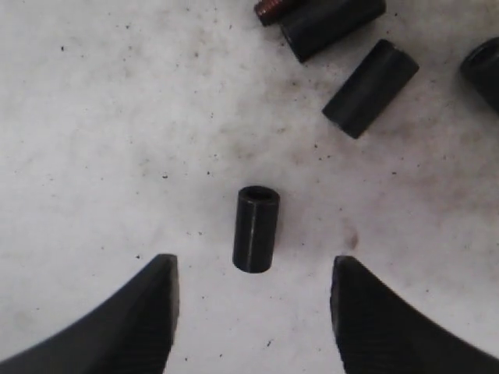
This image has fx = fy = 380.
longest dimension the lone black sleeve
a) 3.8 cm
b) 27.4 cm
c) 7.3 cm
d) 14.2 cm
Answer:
a
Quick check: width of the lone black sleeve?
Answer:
1.7 cm
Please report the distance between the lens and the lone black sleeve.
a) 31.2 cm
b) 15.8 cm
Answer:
b
